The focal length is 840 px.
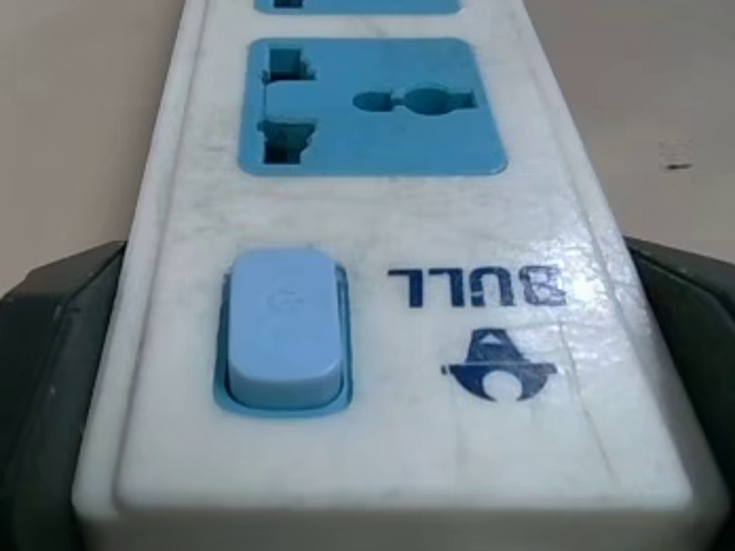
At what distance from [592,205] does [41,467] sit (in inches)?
2.62

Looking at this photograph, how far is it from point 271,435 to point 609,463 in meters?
0.029

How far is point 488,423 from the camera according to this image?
75 millimetres

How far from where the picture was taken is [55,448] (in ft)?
0.228

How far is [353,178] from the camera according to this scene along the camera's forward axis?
0.101 meters

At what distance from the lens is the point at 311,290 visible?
0.271 ft

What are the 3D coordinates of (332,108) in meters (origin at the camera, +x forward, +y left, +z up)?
(0.111, 0.005, 0.023)

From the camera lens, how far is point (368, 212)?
0.316 ft

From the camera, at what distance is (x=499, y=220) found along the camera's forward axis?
0.316 feet

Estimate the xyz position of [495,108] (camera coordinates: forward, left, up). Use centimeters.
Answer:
(11.4, -1.7, 2.3)

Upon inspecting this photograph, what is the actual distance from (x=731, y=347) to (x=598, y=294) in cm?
1.4

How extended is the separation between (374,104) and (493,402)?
55 mm

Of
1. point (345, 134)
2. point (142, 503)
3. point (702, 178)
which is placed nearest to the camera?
point (142, 503)

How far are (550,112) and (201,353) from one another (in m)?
0.061

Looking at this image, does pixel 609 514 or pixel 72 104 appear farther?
pixel 72 104

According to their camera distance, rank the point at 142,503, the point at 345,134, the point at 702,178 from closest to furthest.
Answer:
the point at 142,503 → the point at 345,134 → the point at 702,178

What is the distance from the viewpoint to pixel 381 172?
0.102 metres

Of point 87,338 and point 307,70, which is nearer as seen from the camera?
point 87,338

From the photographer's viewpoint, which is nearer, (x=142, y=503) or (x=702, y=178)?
(x=142, y=503)

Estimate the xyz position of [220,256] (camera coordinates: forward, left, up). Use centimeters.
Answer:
(9.0, 1.6, 0.2)

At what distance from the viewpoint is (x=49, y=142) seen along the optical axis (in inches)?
6.20

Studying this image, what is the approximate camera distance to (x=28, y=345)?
7.4 cm
